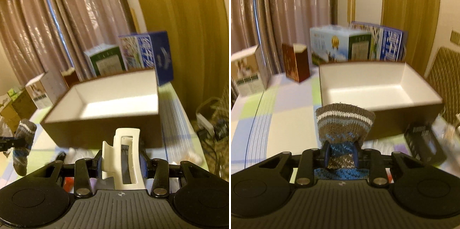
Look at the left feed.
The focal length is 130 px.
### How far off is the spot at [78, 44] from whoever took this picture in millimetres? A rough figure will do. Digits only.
1339

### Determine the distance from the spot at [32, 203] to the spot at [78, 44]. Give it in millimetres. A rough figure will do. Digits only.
1602

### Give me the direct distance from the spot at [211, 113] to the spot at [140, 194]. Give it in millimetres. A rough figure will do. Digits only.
953

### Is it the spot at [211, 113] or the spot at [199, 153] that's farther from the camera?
spot at [211, 113]

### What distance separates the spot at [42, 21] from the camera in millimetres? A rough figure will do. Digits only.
1125

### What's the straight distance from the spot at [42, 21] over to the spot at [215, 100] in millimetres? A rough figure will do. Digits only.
1920

